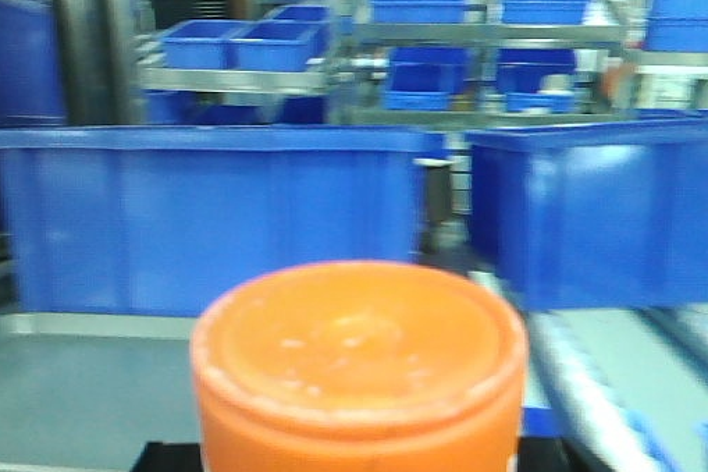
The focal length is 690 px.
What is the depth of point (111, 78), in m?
0.985
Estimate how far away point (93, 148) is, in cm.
53.8
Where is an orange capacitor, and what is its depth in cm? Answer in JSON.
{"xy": [358, 446], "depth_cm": 7.3}
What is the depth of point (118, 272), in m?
0.569
